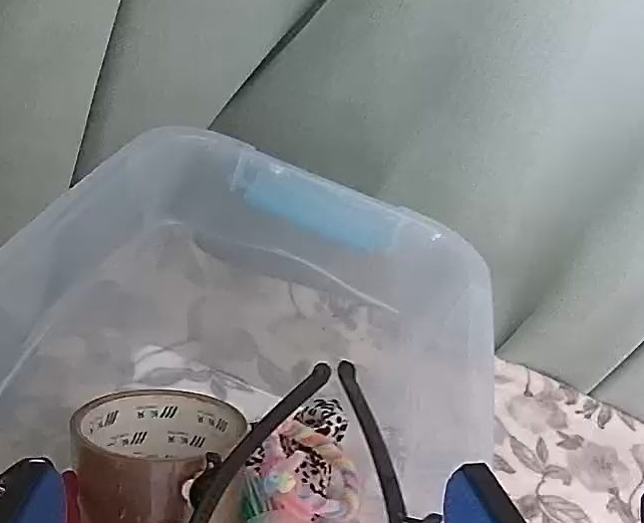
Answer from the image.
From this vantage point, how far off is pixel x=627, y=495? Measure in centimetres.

45.8 centimetres or so.

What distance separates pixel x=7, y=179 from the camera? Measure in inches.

Somewhere near 12.3 inches.

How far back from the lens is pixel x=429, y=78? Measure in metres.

0.327 metres.

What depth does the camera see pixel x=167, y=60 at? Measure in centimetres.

Somewhere near 32.0 centimetres.

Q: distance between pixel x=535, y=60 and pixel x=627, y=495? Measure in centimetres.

They're about 37.0 centimetres apart.

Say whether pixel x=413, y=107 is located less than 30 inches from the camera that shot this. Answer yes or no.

yes

